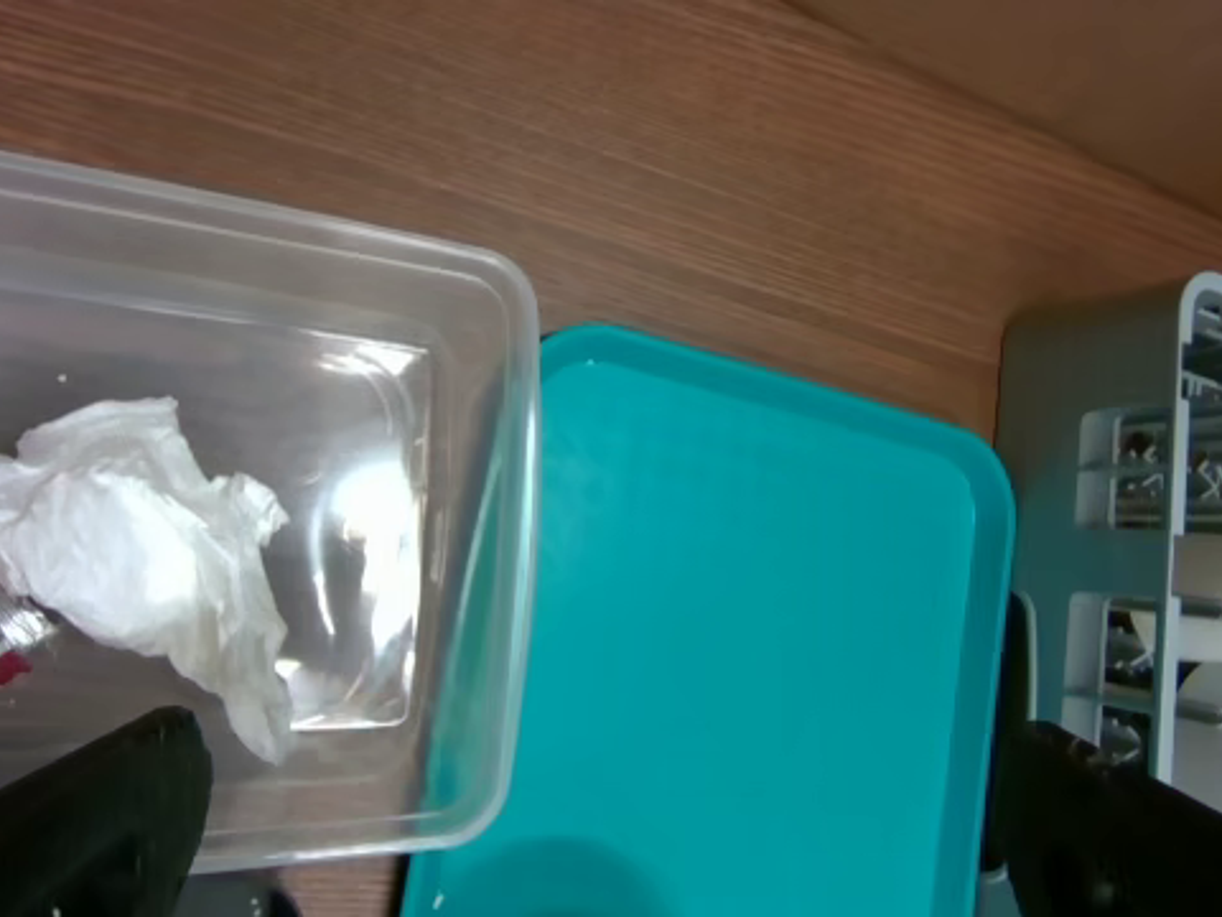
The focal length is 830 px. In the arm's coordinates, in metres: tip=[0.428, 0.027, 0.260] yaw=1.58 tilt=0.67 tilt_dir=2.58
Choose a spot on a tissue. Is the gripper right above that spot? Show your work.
Tissue: at (98, 520)
Going straight down, the gripper lands at: (346, 597)
Gap right in the image ≈ -0.082 m
Gap up in the image ≈ 0.029 m
Image right, in the arm's axes = (cos(yaw), sin(yaw)) = (cos(1.58), sin(1.58)) = (-0.009, 1.000)
Image up, in the arm's axes = (-sin(yaw), cos(yaw)) = (-1.000, -0.009)
Move = gap right × image right + gap up × image up = -0.082 × (-0.009, 1.000) + 0.029 × (-1.000, -0.009) = (-0.028, -0.082) m
Target = tip + move = (0.428, 0.027) + (-0.028, -0.082) = (0.400, -0.055) m
Distance to move = √((-0.028)² + (-0.082)²) = 0.087 m
Lined up (within 0.02 m)? 0.087 ≥ 0.02, so no
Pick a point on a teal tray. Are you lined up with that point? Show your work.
Teal tray: at (759, 727)
Going straight down, the gripper lands at: (346, 597)
Gap right in the image ≈ 0.198 m
Gap up in the image ≈ -0.067 m
Image right, in the arm's axes = (cos(yaw), sin(yaw)) = (cos(1.58), sin(1.58)) = (-0.009, 1.000)
Image up, in the arm's axes = (-sin(yaw), cos(yaw)) = (-1.000, -0.009)
Move = gap right × image right + gap up × image up = 0.198 × (-0.009, 1.000) + (-0.067) × (-1.000, -0.009) = (0.065, 0.199) m
Target = tip + move = (0.428, 0.027) + (0.065, 0.199) = (0.493, 0.226) m
Distance to move = √(0.065² + 0.199²) = 0.209 m
Lined up (within 0.02 m)? 0.209 ≥ 0.02, so no
